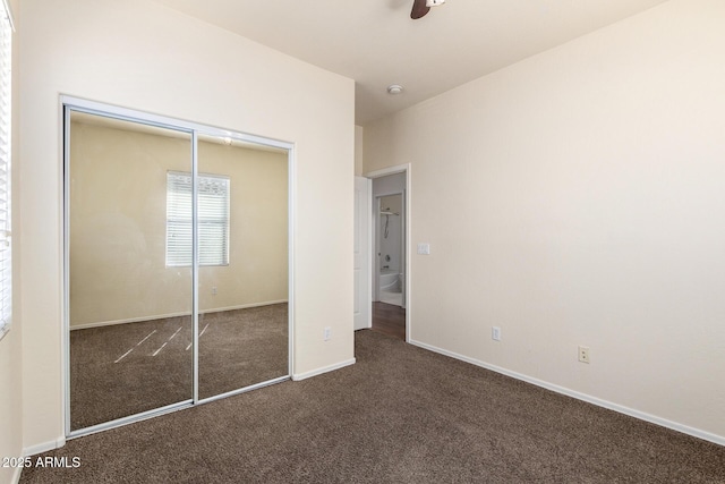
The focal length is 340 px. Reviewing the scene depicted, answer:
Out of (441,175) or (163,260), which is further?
(441,175)

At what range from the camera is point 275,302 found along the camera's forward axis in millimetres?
2971

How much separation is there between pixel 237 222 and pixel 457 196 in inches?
86.2

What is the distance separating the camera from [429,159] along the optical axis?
3.81 meters

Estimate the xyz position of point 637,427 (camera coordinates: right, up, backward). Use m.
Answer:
(1.85, -1.25, -2.27)

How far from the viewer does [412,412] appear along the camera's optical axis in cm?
246

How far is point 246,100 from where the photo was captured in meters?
2.70

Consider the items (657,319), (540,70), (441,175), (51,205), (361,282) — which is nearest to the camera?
(51,205)

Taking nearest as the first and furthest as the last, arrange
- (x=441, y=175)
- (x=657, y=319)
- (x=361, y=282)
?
(x=657, y=319)
(x=441, y=175)
(x=361, y=282)

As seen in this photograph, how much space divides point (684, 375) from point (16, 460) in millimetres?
3931

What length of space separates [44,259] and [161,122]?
1.11 m

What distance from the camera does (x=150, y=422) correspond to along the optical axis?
229 cm

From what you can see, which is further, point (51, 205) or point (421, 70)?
point (421, 70)

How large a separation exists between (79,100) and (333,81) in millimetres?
1976

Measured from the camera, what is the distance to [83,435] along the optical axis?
210 centimetres

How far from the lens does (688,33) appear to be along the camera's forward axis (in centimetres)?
220

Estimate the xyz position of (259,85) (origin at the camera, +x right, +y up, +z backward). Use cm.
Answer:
(-84, 128, -277)

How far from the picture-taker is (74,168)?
2.08m

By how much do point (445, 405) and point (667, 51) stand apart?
2.90m

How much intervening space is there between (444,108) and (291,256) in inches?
89.6

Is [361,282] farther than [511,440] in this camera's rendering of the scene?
Yes

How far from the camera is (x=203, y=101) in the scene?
2.50 meters

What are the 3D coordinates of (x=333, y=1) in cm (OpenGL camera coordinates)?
(-19, 159, -224)
